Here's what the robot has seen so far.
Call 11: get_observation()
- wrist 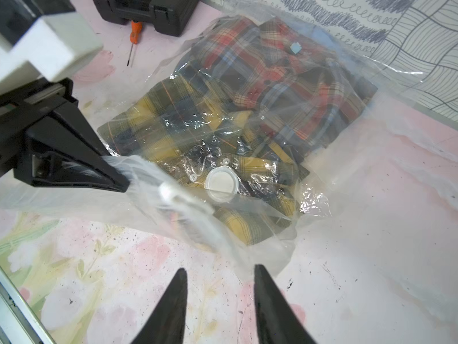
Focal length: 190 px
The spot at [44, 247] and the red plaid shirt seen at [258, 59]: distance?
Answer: ~20.1 inches.
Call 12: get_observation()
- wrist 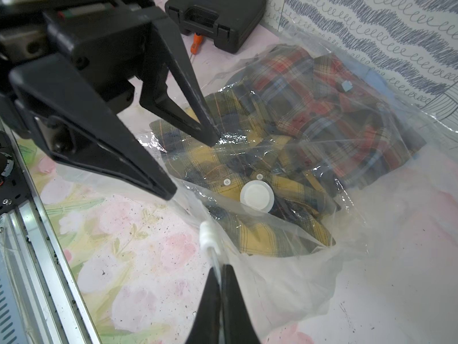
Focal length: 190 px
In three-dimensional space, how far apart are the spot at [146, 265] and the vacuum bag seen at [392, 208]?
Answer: ~18.4 inches.
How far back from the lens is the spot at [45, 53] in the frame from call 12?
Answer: ~3.4 inches.
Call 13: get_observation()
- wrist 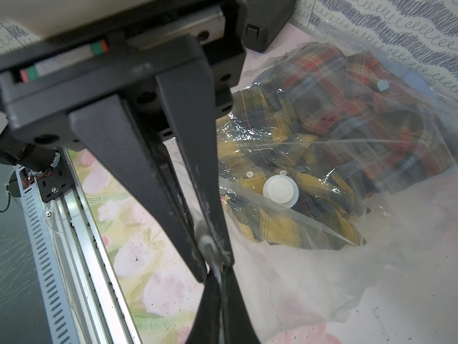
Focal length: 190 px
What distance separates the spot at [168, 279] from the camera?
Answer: ~13.7 inches.
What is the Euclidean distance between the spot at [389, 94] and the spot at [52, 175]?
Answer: ~29.4 inches.
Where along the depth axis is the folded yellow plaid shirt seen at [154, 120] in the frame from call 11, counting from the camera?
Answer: ~14.1 inches.
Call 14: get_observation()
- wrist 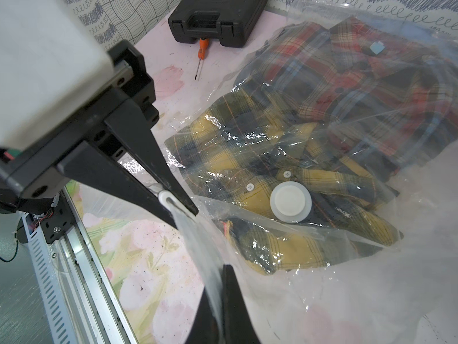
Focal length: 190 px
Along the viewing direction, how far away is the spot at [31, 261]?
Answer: ~16.1 inches.
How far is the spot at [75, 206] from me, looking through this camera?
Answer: ~17.4 inches.
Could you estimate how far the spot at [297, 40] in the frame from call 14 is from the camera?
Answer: ~15.0 inches.
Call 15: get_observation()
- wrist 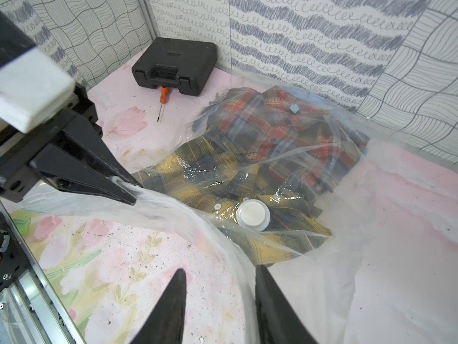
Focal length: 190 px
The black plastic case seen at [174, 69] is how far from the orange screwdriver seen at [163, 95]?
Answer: ~3.2 inches.
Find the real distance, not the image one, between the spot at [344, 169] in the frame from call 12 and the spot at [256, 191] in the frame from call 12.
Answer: ~6.6 inches.
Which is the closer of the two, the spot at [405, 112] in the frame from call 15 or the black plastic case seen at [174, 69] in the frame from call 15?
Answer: The spot at [405, 112] in the frame from call 15.
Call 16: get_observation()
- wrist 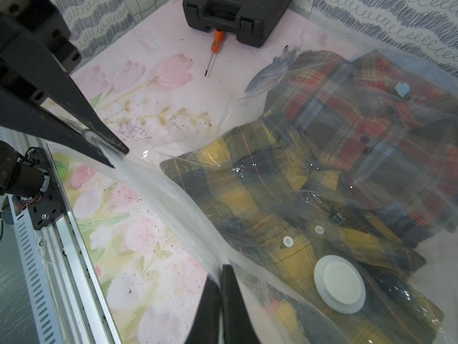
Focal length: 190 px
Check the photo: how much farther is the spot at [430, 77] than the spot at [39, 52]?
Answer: ~9.6 inches.
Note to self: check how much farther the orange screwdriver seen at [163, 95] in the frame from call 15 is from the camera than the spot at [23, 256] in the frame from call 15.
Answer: ~7.7 inches.
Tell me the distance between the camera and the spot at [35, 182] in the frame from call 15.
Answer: ~5.9 inches.
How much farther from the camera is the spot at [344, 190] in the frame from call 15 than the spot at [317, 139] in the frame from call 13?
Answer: 3.0 inches.
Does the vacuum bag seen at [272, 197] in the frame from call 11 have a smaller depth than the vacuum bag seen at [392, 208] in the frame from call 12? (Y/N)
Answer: Y.
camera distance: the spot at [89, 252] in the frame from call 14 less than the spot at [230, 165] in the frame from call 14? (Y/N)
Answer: N.
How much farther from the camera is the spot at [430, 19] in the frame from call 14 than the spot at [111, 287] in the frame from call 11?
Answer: 2.8 inches.
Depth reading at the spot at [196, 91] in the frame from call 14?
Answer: ~19.4 inches.
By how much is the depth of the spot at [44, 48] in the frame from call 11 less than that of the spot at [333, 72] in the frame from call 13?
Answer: 12.8 inches.
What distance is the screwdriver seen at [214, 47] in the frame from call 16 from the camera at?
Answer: ~18.9 inches.
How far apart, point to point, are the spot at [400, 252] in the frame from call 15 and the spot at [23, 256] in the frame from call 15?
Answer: ~30.7 inches.
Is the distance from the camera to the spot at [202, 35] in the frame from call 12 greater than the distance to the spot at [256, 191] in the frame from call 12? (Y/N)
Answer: Y.
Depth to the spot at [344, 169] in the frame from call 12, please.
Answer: ~13.6 inches.
